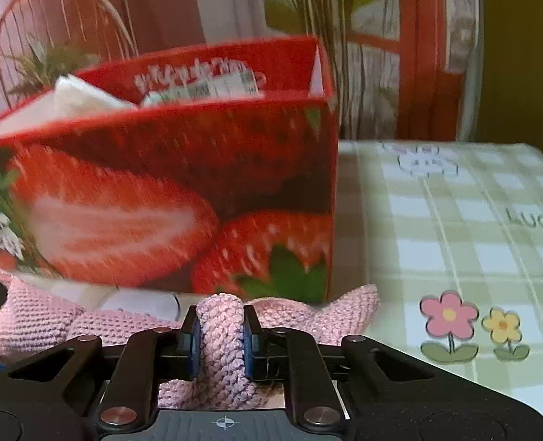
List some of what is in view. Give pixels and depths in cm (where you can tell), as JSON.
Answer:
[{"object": "box", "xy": [163, 206], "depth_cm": 18.1}, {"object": "tablecloth", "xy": [468, 234], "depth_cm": 25.3}, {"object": "cloth", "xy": [52, 319]}]

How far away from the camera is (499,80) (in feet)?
1.28

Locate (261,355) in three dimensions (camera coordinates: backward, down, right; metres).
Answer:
(-0.090, 0.037, -0.002)

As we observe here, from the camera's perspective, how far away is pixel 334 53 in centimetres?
45.3

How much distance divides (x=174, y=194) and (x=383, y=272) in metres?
0.15

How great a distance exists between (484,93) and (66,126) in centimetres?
50.8

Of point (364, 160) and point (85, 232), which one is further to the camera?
point (364, 160)

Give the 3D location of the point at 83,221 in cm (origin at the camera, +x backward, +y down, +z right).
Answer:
(-19.7, 0.0, -11.9)

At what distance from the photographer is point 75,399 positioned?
0.06 metres

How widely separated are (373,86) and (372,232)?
29.2 centimetres

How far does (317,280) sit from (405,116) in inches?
14.76

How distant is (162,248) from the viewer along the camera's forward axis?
0.20m

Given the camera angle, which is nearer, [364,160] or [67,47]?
[364,160]

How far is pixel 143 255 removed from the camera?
20.7cm

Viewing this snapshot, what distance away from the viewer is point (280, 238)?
18.3 centimetres

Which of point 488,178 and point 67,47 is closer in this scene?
point 488,178

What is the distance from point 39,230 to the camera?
0.689 feet

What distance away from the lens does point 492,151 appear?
1.237 ft
